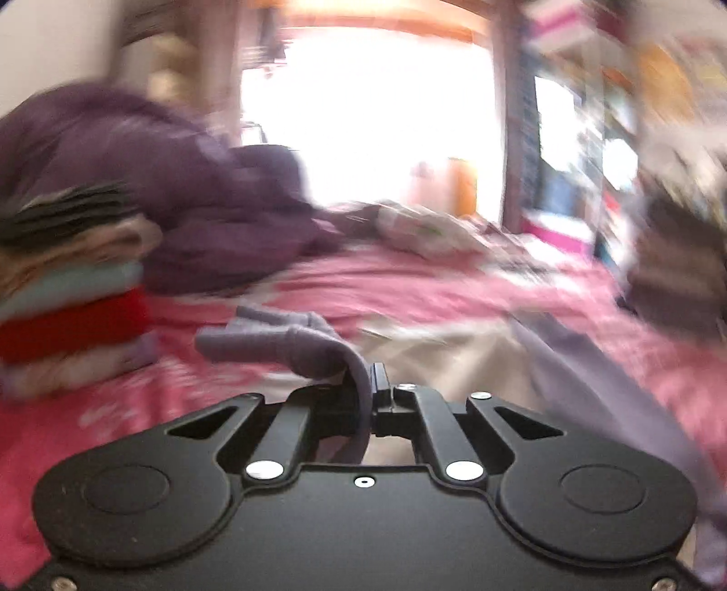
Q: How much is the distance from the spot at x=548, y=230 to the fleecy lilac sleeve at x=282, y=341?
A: approx. 2215 millimeters
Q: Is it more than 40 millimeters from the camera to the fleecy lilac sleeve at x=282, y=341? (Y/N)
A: Y
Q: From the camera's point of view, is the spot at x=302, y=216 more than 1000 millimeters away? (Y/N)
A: N
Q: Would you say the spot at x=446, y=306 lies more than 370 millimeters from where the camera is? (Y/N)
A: Y
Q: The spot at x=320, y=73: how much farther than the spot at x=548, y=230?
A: approx. 1097 millimeters
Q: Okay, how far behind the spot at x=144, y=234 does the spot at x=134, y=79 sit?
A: approx. 1011 millimeters
